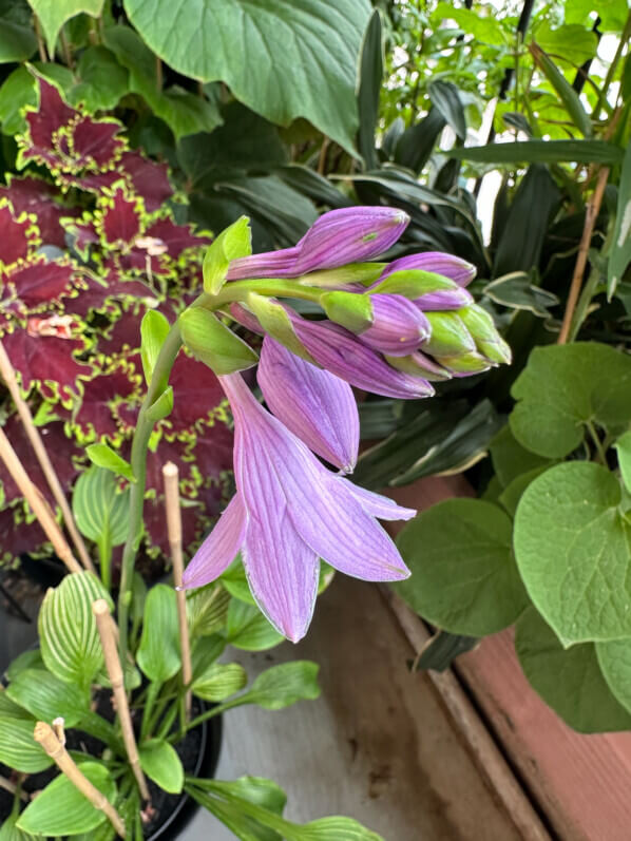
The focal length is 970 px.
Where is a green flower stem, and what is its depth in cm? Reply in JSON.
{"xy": [140, 481], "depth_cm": 23.5}
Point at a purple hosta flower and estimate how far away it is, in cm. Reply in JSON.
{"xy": [291, 521], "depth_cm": 20.4}
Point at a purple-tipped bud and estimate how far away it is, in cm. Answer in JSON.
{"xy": [329, 245], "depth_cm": 18.8}
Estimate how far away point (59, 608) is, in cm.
29.8
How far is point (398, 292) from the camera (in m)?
0.182
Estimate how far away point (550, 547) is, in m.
0.300
